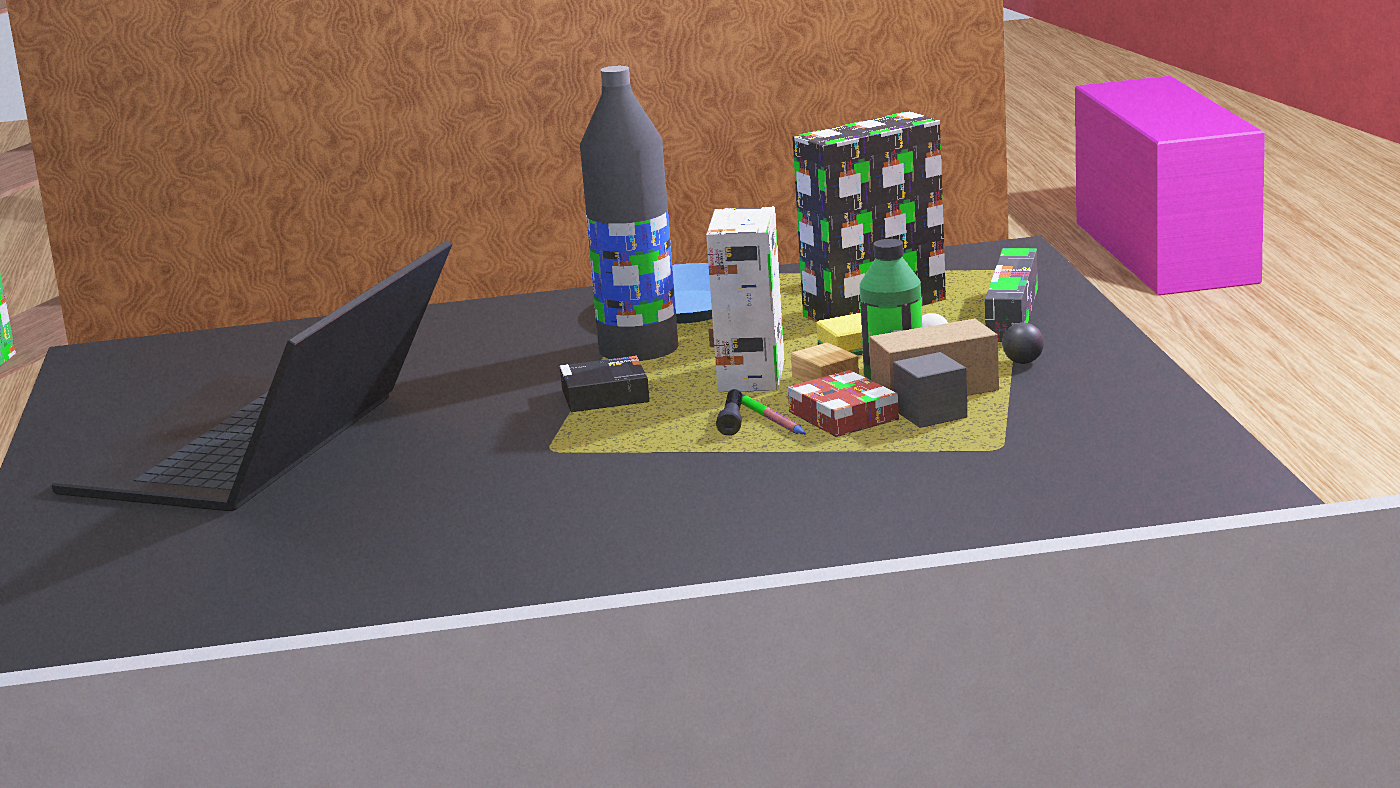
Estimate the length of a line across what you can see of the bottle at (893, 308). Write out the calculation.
Physical span ~ 6.1 cm
Edges: (861, 310), (921, 307)
Span in pixels = sqrt((921 - 861)**2 + (310 - 307)**2) = 60 px
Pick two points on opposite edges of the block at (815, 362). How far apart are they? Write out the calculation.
Physical span ~ 7.0 cm
Edges: (791, 366), (857, 356)
Span in pixels = sqrt((857 - 791)**2 + (366 - 356)**2) = 67 px
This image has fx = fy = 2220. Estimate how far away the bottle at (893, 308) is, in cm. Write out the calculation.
Distance from the camera = focal length * physical span / span in pixels = 2220 * 6.1 / 60 = 225.7 cm
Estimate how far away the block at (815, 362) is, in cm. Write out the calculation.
Distance from the camera = focal length * physical span / span in pixels = 2220 * 7.0 / 67 = 231.9 cm
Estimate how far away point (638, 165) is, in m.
2.328
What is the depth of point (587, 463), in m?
2.136
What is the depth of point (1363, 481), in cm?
345.1
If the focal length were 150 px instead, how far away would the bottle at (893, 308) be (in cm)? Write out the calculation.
Distance from the camera = focal length * physical span / span in pixels = 150 * 6.1 / 60 = 15.2 cm
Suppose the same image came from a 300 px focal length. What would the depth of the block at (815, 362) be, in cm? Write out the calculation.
Distance from the camera = focal length * physical span / span in pixels = 300 * 7.0 / 67 = 31.3 cm
